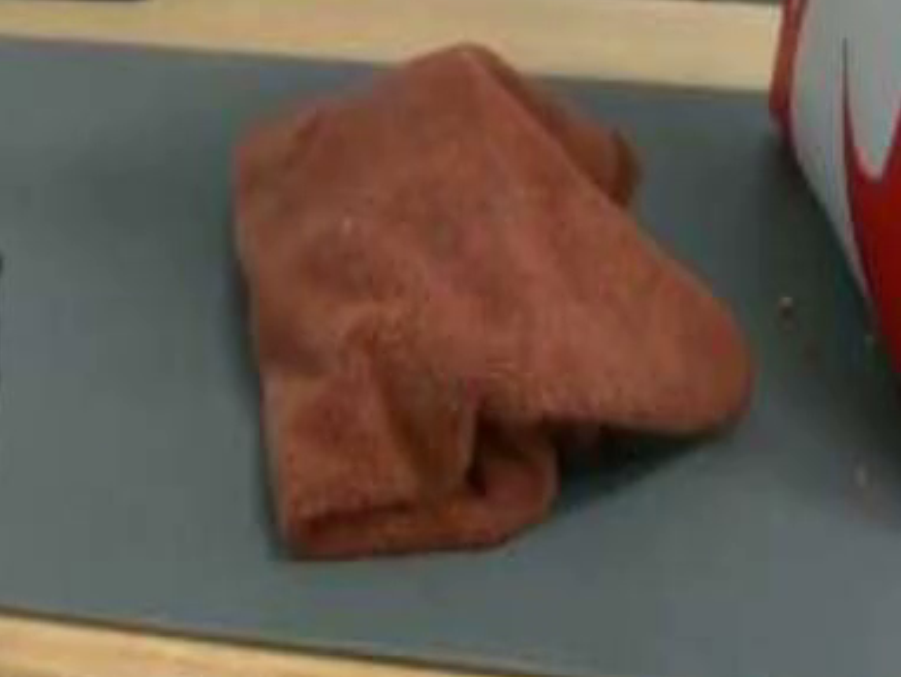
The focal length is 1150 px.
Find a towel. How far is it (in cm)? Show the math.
Location: (463, 303)
Endpoints: (262, 382), (637, 227)
Size in pixels = √((637 − 262)² + (382 − 227)²) = 406 px
Real size ≈ 8.6 cm
Depth = focal length × real size ÷ size in pixels = 1150 × 8.6 ÷ 406 = 24.4 cm
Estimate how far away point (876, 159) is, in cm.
30.5
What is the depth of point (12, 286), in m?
0.331
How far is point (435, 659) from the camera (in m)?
0.200
